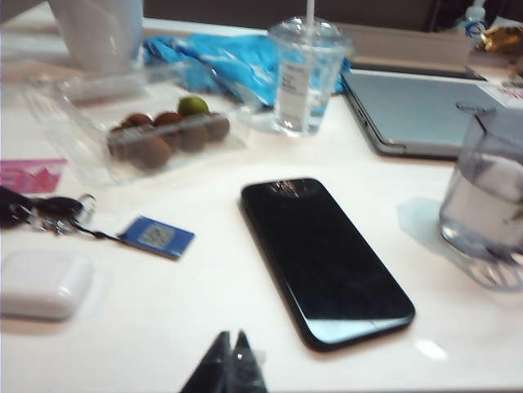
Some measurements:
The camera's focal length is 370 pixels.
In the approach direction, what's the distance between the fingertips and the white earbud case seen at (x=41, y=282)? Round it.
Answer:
10 cm
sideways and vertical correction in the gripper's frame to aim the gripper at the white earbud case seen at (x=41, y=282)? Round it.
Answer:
left 13 cm and down 7 cm
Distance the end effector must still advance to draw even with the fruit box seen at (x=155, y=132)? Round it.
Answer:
23 cm
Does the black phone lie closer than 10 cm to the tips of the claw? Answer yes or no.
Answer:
no
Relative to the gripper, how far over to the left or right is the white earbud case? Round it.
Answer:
left 13 cm
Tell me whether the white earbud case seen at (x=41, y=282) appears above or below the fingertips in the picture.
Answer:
above
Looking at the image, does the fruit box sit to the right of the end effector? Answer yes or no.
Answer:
no
